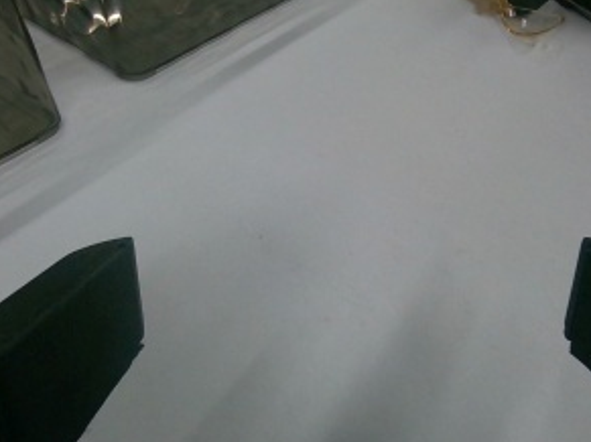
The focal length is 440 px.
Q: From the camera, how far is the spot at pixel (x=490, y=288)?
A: around 16.2 cm
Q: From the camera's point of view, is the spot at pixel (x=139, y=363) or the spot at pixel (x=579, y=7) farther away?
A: the spot at pixel (x=579, y=7)
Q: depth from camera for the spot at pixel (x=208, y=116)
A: around 20.3 cm
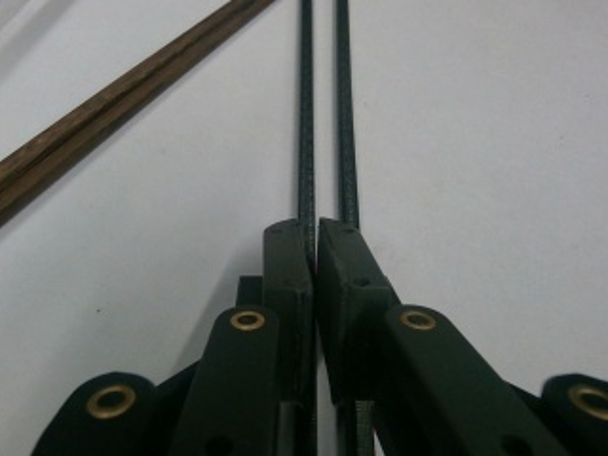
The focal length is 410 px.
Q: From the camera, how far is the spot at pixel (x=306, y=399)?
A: around 8.3 cm
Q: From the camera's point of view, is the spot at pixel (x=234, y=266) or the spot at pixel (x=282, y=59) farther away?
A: the spot at pixel (x=282, y=59)
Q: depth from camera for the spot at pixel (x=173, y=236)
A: around 11.5 cm
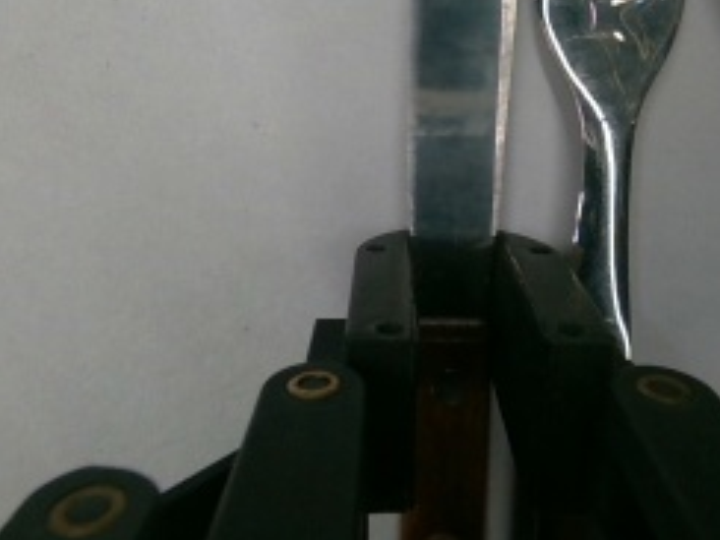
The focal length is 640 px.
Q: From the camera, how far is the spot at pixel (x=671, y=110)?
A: around 9.8 cm
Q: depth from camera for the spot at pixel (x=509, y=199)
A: around 8.8 cm
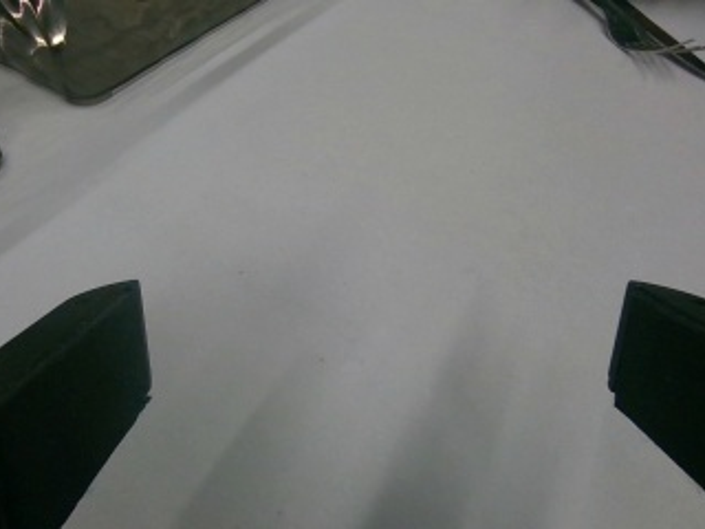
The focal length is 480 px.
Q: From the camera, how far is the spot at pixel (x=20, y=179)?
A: around 16.6 cm
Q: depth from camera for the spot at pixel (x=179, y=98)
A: around 20.5 cm
